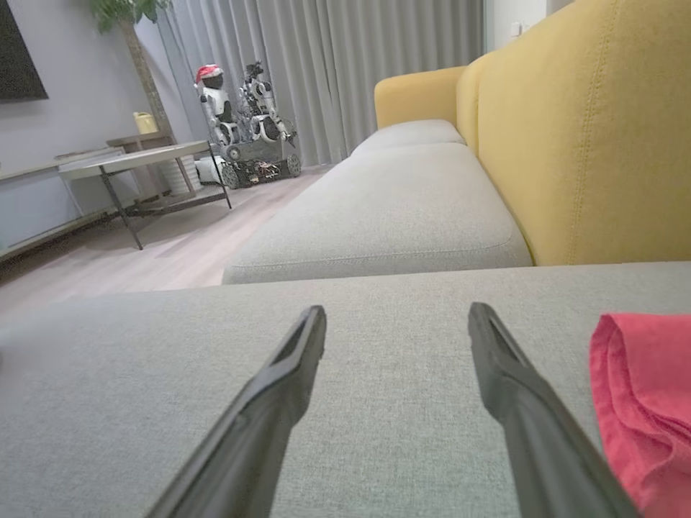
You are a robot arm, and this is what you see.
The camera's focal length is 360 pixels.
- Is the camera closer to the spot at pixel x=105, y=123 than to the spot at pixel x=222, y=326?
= no
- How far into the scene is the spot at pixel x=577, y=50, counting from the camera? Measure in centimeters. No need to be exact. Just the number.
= 42
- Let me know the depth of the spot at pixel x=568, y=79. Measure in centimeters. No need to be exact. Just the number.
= 43
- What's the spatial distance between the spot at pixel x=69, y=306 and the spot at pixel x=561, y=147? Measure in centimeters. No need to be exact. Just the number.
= 72
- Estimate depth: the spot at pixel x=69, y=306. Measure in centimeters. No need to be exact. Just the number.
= 54
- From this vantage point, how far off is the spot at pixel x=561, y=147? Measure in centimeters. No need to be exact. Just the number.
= 46
